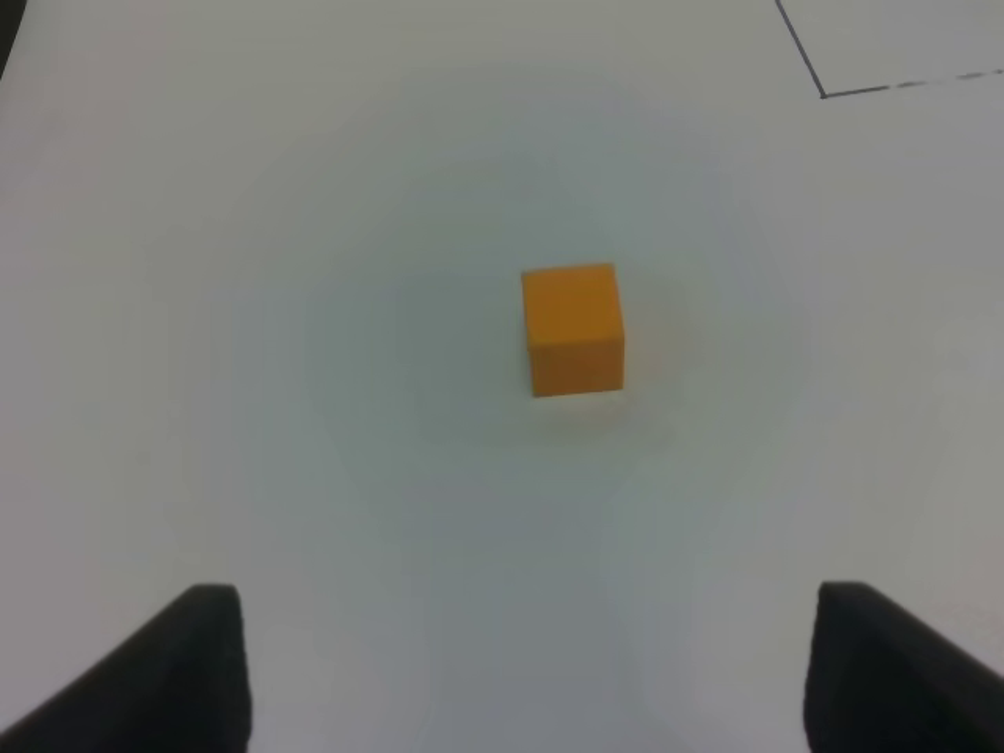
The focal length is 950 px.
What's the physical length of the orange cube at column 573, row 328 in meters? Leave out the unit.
0.056

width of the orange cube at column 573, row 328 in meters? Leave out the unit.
0.040

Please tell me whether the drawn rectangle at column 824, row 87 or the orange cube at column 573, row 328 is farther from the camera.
drawn rectangle

